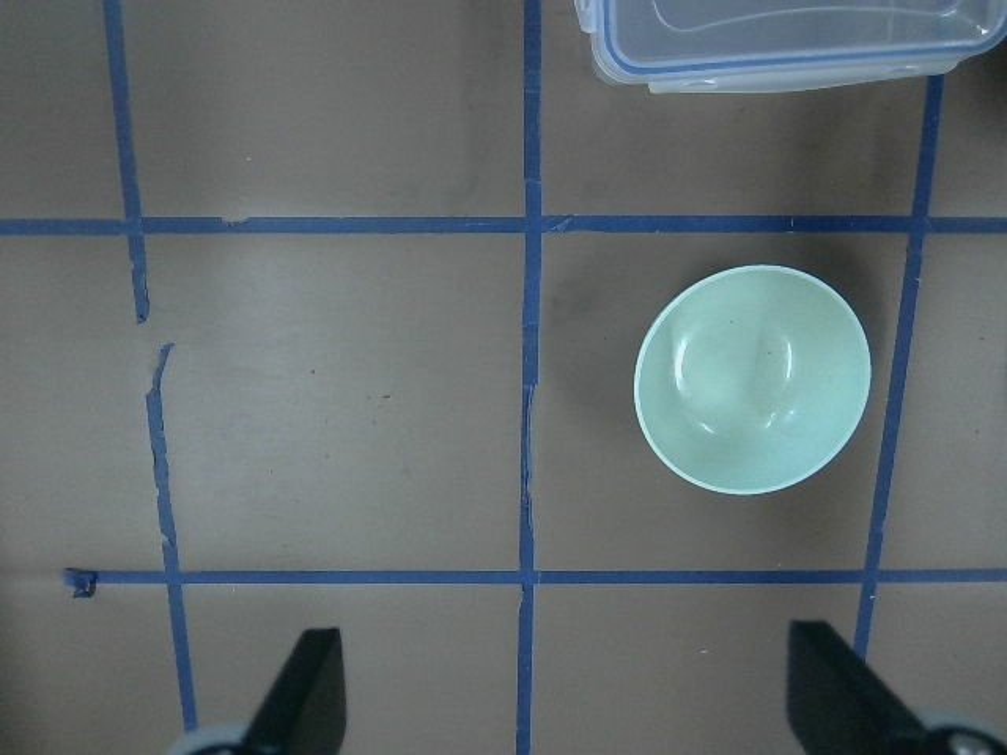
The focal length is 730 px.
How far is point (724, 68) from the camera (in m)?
0.356
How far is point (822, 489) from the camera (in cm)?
48.9
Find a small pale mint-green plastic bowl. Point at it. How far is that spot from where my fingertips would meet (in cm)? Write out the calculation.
Where the fingertips would meet: pixel (560, 640), depth ≈ 16.0 cm
Small pale mint-green plastic bowl: pixel (752, 365), depth ≈ 46.2 cm
Ahead = object depth − fingertip depth = 46.2 − 16.0 = 30.2 cm
Right of the fingertips ≈ 14.4 cm
Down from the fingertips ≈ -6.5 cm
Distance = √(ahead² + right² + down²) = √(30.2² + 14.4² + (-6.5)²) = 34.1 cm
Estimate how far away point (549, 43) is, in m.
0.422
